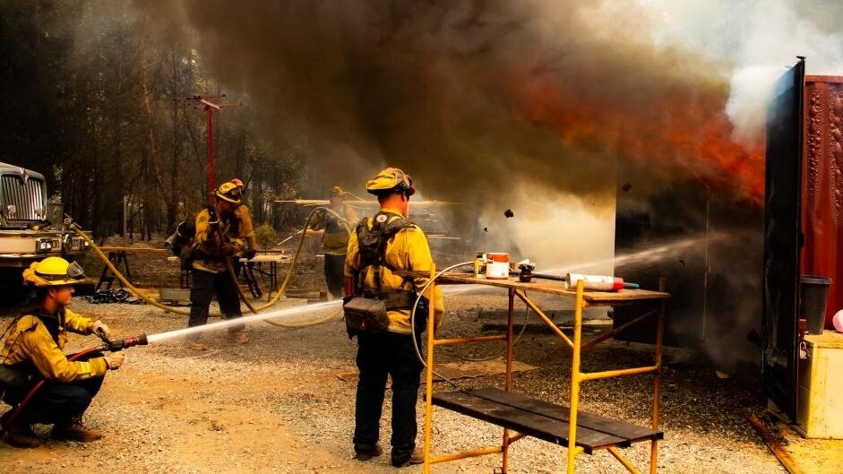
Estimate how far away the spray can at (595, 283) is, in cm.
293.2
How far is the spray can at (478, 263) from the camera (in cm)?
351.0
